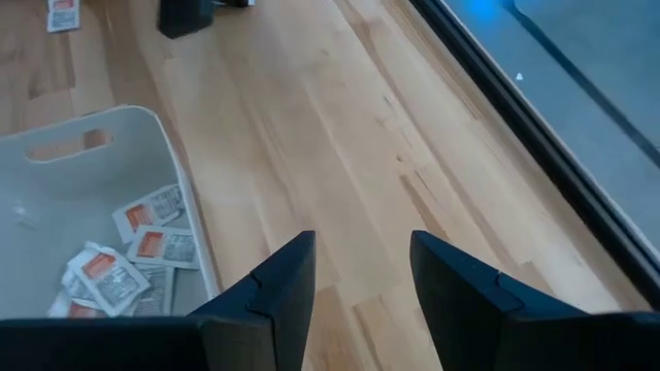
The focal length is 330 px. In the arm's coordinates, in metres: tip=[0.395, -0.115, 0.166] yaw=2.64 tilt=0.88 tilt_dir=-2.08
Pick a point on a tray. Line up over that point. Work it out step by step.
Tray: pixel (62, 186)
Spot straight below the gripper: (348, 318)
Error right in the image ≈ -0.234 m
Error up in the image ≈ 0.093 m
Image right, in the arm's axes = (cos(yaw), sin(yaw)) = (cos(2.64), sin(2.64)) = (-0.877, 0.481)
Image up, in the arm's axes = (-sin(yaw), cos(yaw)) = (-0.481, -0.877)
Move = error right × image right + error up × image up = -0.234 × (-0.877, 0.481) + 0.093 × (-0.481, -0.877) = (0.160, -0.194) m
New position = tip + move = (0.395, -0.115) + (0.160, -0.194) = (0.555, -0.309) m
Distance to move = √(0.160² + (-0.194)²) = 0.251 m
Already lined up (within 0.02 m)? 0.251 ≥ 0.02, so no
